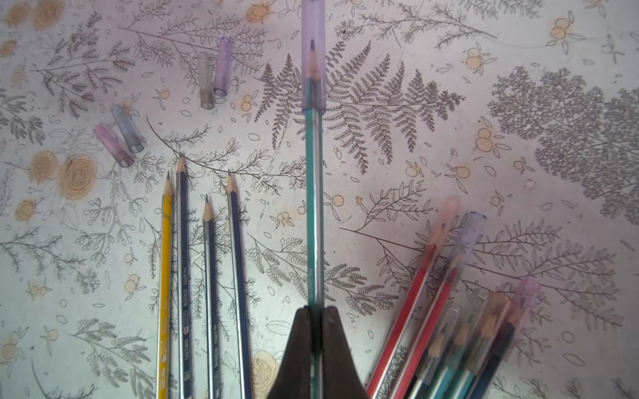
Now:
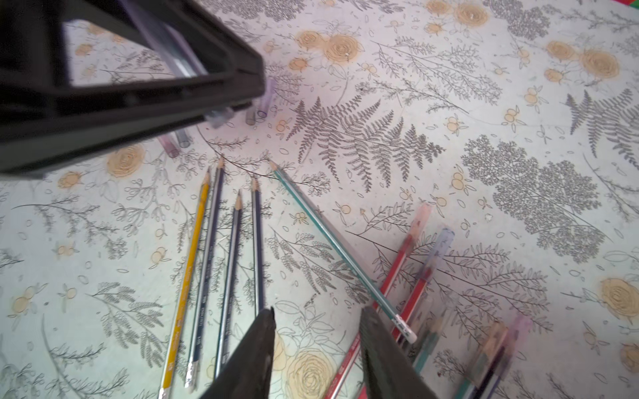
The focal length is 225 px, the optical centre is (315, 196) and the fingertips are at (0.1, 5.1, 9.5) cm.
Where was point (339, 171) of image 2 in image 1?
[324, 151]
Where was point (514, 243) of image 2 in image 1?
[567, 216]
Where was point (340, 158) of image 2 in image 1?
[324, 133]
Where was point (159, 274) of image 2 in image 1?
[137, 305]
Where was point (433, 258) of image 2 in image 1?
[460, 255]
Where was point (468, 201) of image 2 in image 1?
[500, 166]
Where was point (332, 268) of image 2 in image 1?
[329, 276]
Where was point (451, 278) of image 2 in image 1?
[480, 272]
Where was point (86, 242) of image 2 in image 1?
[56, 279]
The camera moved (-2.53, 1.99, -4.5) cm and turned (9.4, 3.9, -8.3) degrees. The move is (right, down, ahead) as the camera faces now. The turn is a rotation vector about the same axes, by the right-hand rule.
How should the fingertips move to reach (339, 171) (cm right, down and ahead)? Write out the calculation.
Same point in image 1: (324, 151)
Lens distortion: small
With the camera's turn undone = (324, 151) rotated by (-9.4, -3.9, 8.3) degrees = (312, 189)
Shift in x = 312 − 339 = -27 px
Pixels from centre = 312 − 315 = -3 px
Depth = (focal length × move right − pixels from centre × move ahead) ÷ shift = (225 × (-2.53) − (-3) × (-4.5)) ÷ (-27) = (-569.25 − 13.5) ÷ (-27) = -582.75 ÷ (-27) = 21.6 cm
Right of the camera ≈ 2.3 cm
Down from the camera ≈ -2.2 cm
From the fingertips = (right, down, depth) − fingertips = (2.3, -2.2, 21.6) − (0.1, 5.1, 9.5) = (2.2, -7.3, 12.1) cm
Between the fingers? no
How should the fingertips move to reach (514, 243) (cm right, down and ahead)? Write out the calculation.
Same point in image 1: (567, 216)
Lens distortion: small
With the camera's turn undone = (567, 216) rotated by (-9.4, -3.9, 8.3) degrees = (536, 286)
Shift in y = 286 − 243 = 43 px
Pixels from centre = 286 − 196 = 90 px
Depth = (focal length × move down − pixels from centre × move ahead) ÷ shift = (225 × 1.99 − 90 × (-4.5)) ÷ 43 = (447.75 − (-405)) ÷ 43 = 852.75 ÷ 43 = 19.8 cm
Right of the camera ≈ 17.6 cm
Down from the camera ≈ 4.0 cm
From the fingertips = (right, down, depth) − fingertips = (17.6, 4.0, 19.8) − (0.1, 5.1, 9.5) = (17.5, -1.1, 10.3) cm
Between the fingers? no
